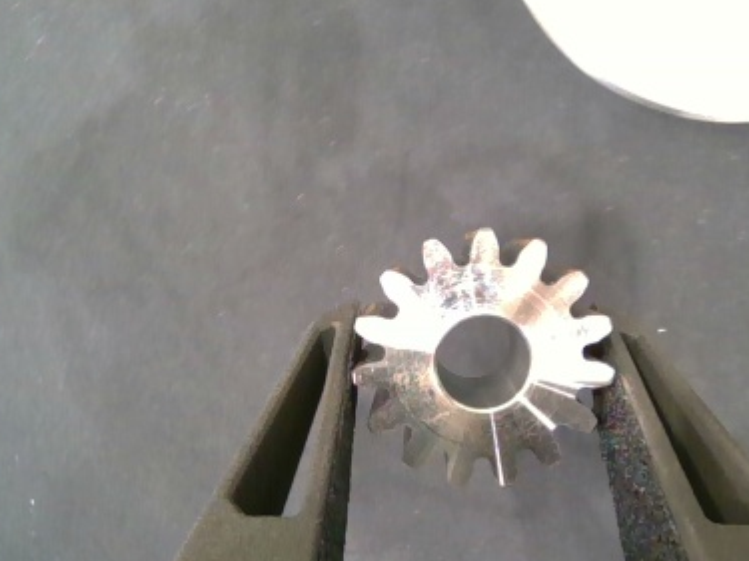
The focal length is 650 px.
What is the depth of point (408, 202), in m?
0.194
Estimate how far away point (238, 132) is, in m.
0.196
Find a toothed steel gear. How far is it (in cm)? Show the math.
Position in the image: (490, 416)
Endpoints: (479, 457), (489, 229)
Apparent span = √((489 − 479)² + (457 − 229)²) = 228 px
Real span ≈ 3.7 cm
Depth = focal length × real span ÷ apparent span = 650 × 3.7 ÷ 228 = 10.5 cm
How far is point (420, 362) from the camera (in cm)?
10.5
